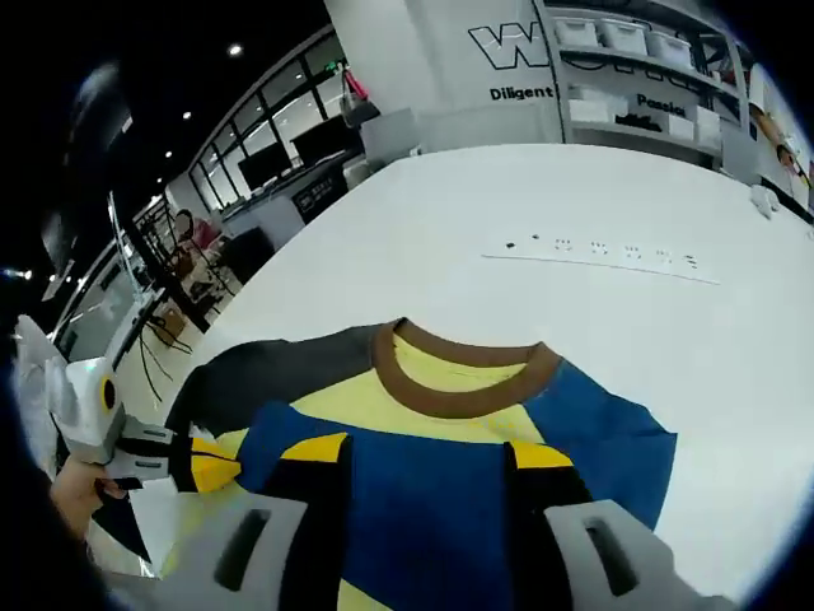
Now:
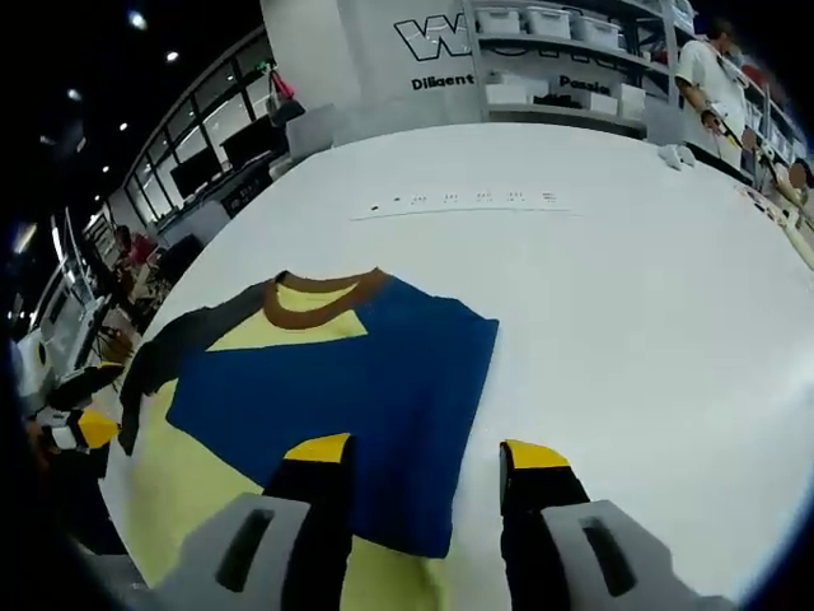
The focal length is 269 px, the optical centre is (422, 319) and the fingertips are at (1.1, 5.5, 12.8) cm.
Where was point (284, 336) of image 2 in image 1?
[414, 422]
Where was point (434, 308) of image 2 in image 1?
[621, 415]
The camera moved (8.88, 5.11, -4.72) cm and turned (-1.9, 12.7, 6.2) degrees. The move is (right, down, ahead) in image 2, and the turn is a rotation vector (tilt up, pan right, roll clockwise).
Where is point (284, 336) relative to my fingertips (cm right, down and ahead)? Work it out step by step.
In image 1: (414, 422)
Lens distortion: too large to triangulate
Depth by eye ≈ 21.4 cm
Right of the camera ≈ -12.2 cm
Down from the camera ≈ 1.5 cm
From the fingertips = (right, down, depth) − fingertips = (-12.2, 1.5, 21.4) − (1.1, 5.5, 12.8) = (-13.3, -4.0, 8.6) cm
Between the fingers? no
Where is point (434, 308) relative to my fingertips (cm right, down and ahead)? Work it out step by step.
In image 1: (621, 415)
Lens distortion: too large to triangulate
Depth by eye ≈ 20.0 cm
Right of the camera = (x − centre x) × depth ÷ focal length = (434 − 422) × 20.0 ÷ 269 = 0.9 cm
Down from the camera = (y − centre y) × depth ÷ focal length = (308 − 319) × 20.0 ÷ 269 = -0.8 cm
From the fingertips = (right, down, depth) − fingertips = (0.9, -0.8, 20.0) − (1.1, 5.5, 12.8) = (-0.2, -6.3, 7.2) cm
Between the fingers? no
